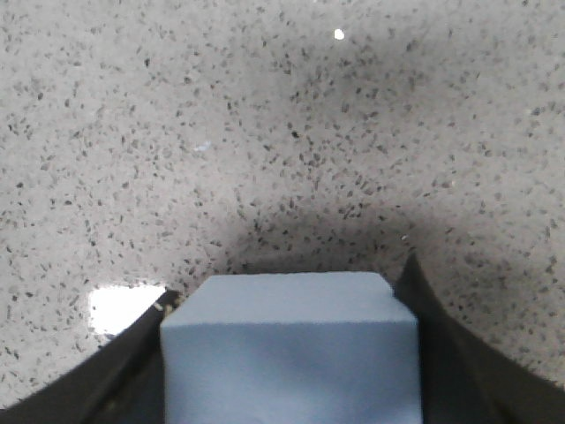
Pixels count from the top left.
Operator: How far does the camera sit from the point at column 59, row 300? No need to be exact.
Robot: 6in.
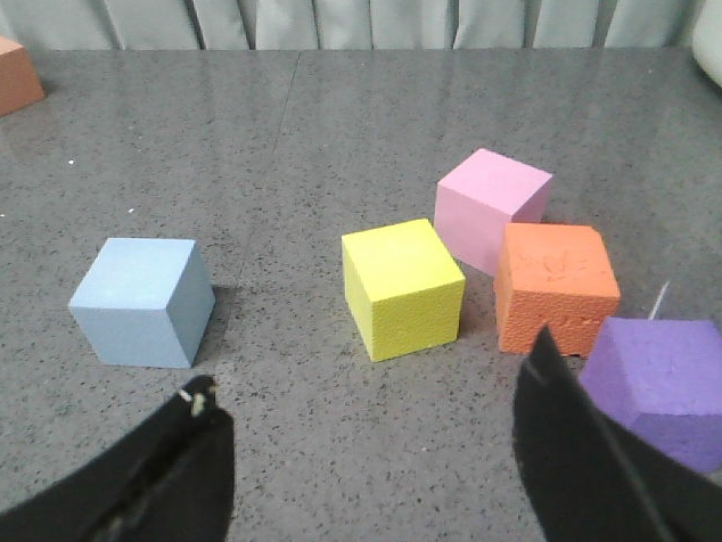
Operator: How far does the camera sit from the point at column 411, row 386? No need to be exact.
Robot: 14in.
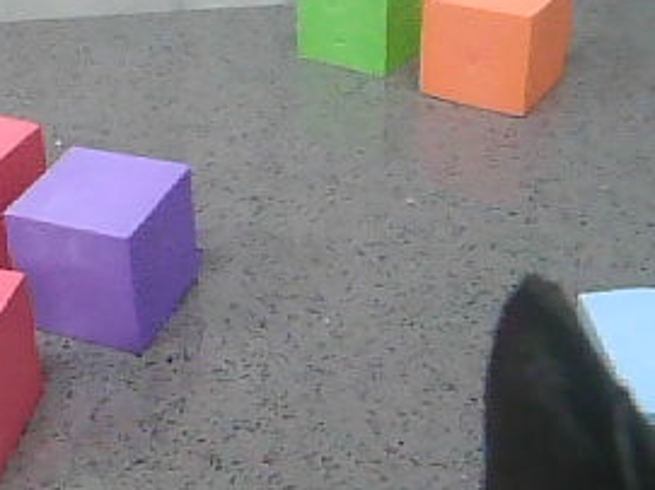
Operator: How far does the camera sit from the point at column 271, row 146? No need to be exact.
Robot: 25in.
